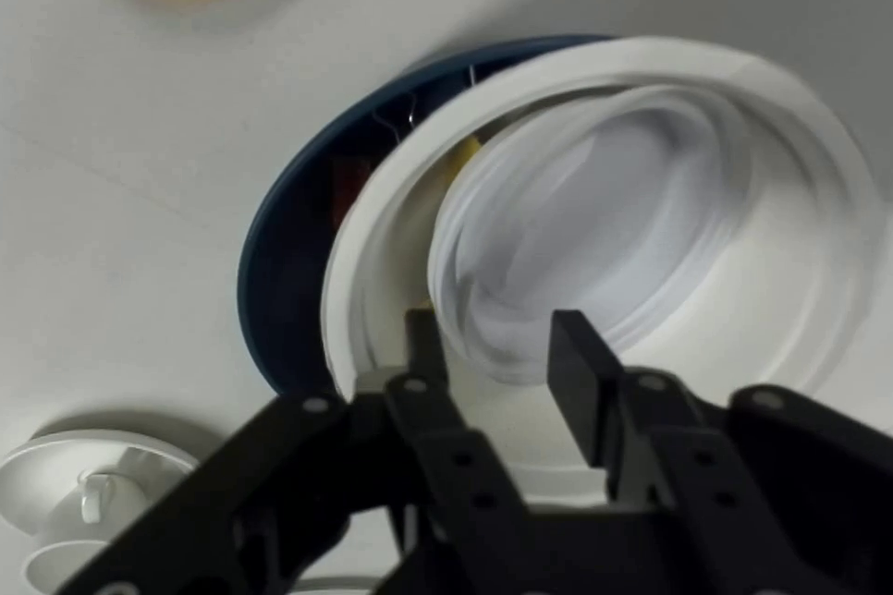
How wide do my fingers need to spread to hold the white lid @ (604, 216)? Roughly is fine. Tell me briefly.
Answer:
roughly 10 centimetres
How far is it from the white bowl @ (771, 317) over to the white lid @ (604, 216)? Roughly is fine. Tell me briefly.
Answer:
roughly 6 centimetres
